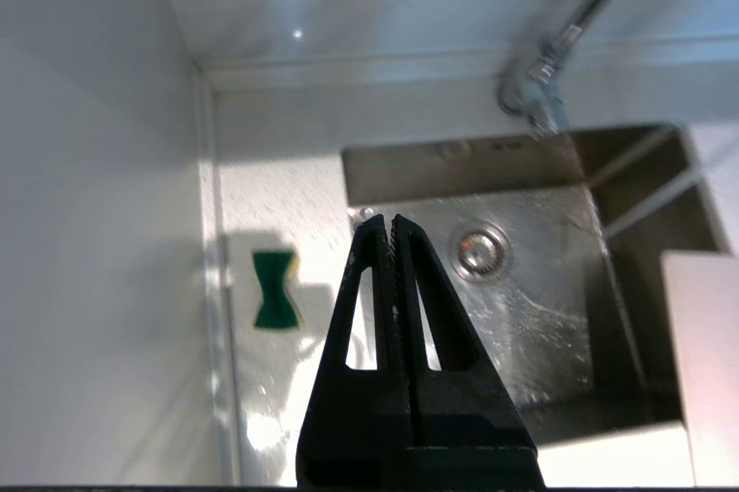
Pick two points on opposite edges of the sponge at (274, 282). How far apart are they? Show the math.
Physical span ≈ 9.3 cm
Endpoints: (273, 250), (277, 329)
Span in pixels = √((277 − 273)² + (329 − 250)²) = 79 px
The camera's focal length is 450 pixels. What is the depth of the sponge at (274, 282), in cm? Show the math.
Depth = focal length × physical span / span in pixels = 450 × 9.3 / 79 = 53.0 cm
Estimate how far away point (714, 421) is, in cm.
56.6
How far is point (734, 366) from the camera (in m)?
0.583
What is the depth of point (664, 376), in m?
0.696
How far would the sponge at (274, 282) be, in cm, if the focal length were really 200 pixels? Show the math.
Depth = focal length × physical span / span in pixels = 200 × 9.3 / 79 = 23.5 cm
